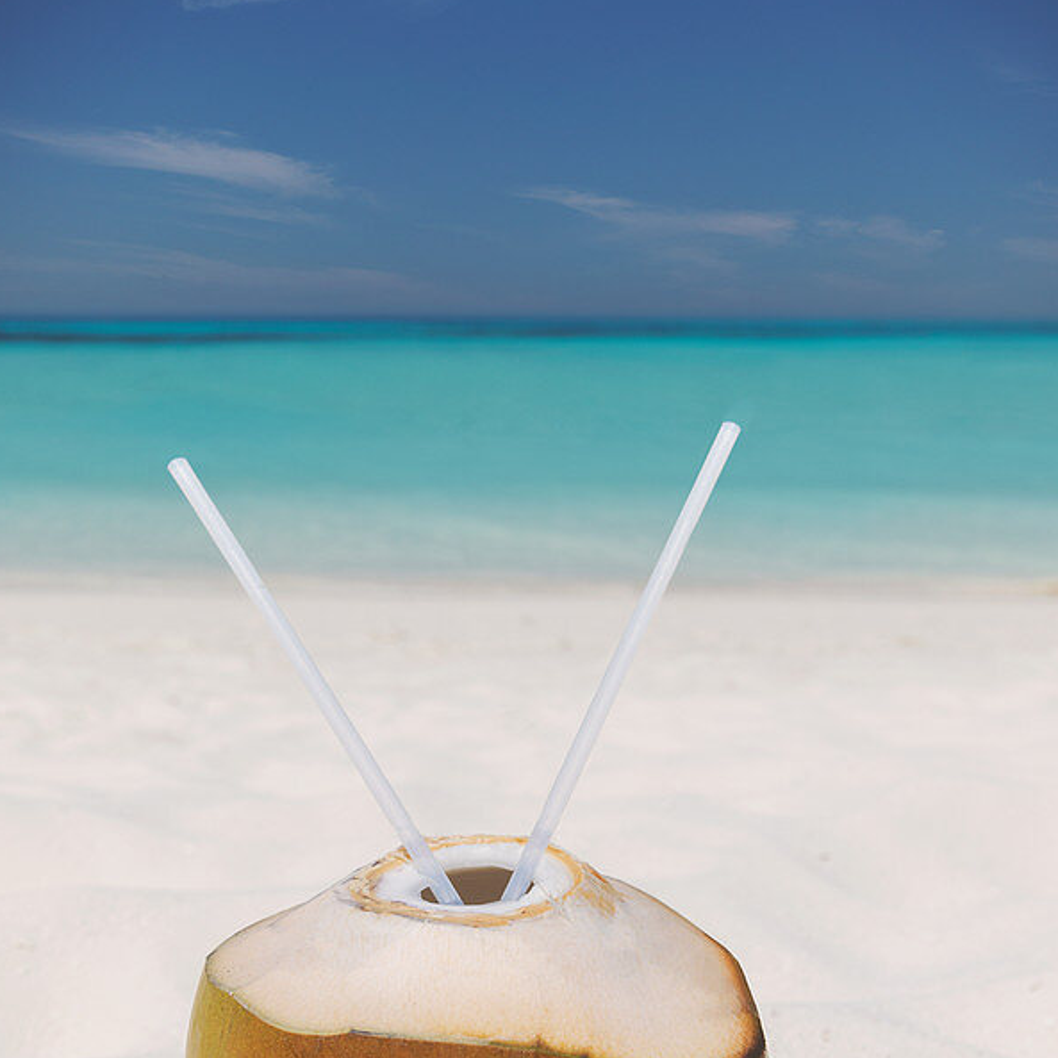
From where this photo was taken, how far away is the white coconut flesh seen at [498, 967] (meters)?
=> Estimated at 0.515 meters.
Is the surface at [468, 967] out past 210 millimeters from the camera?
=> Yes.
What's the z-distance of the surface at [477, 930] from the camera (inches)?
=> I'd estimate 20.7 inches.
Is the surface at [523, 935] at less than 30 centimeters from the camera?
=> No.
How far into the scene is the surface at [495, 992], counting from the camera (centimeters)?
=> Roughly 51.1 centimeters from the viewpoint.
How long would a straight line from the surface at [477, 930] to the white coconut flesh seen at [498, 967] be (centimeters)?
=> I'd say 1.4 centimeters.
